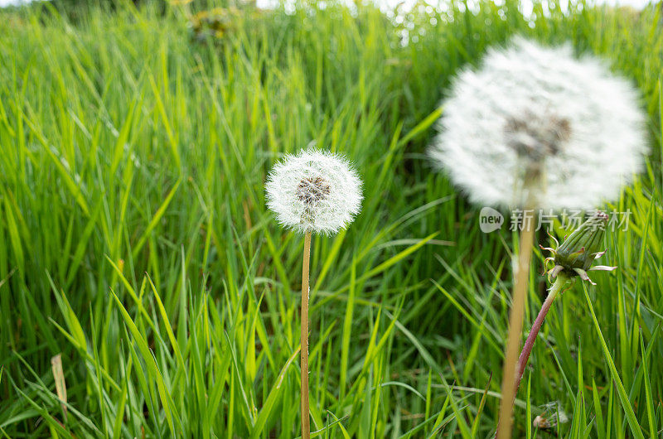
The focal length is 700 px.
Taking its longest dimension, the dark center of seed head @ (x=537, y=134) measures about 1.5 centimetres.
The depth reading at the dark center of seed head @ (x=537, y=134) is 16.2 centimetres.
